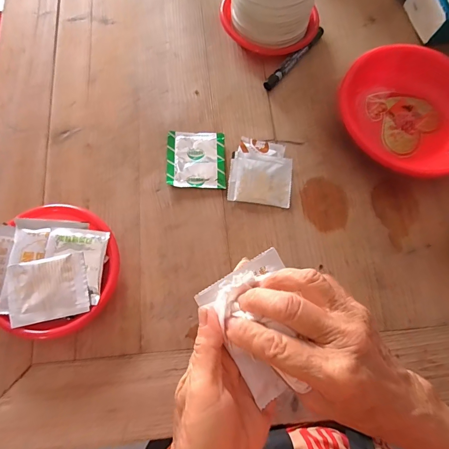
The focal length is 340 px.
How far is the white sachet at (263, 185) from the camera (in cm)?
42.8
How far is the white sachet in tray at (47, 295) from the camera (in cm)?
35.8
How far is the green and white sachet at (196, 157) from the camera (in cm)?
43.9
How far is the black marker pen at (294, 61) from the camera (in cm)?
49.2
